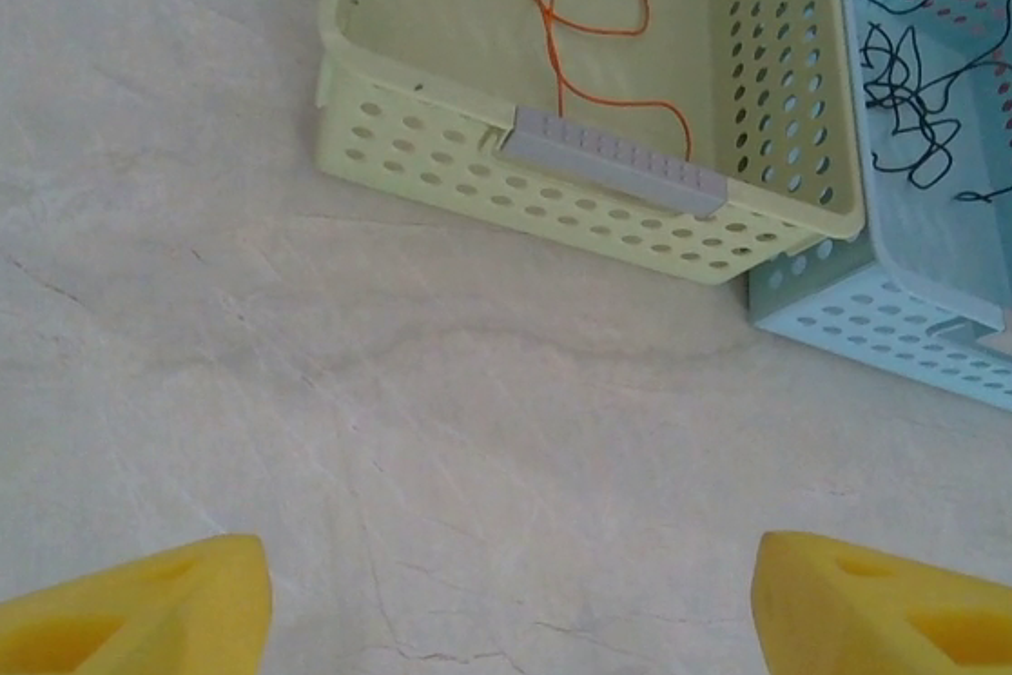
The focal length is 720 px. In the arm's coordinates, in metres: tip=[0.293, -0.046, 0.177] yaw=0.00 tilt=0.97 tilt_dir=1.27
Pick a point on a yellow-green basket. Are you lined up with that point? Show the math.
Yellow-green basket: pixel (606, 164)
Going straight down, the gripper lands at: (310, 614)
Gap right in the picture ≈ 0.065 m
Gap up in the picture ≈ 0.131 m
Picture right, in the arm's axes = (cos(yaw), sin(yaw)) = (cos(0.00), sin(0.00)) = (1.000, 0.000)
Picture up, in the arm's axes = (-sin(yaw), cos(yaw)) = (0.000, 1.000)
Move = gap right × picture right + gap up × picture up = 0.065 × (1.000, 0.000) + 0.131 × (0.000, 1.000) = (0.065, 0.131) m
New position = tip + move = (0.293, -0.046) + (0.065, 0.131) = (0.358, 0.085) m
Length of the move = √(0.065² + 0.131²) = 0.146 m
Lined up (within 0.02 m)? 0.146 ≥ 0.02, so no
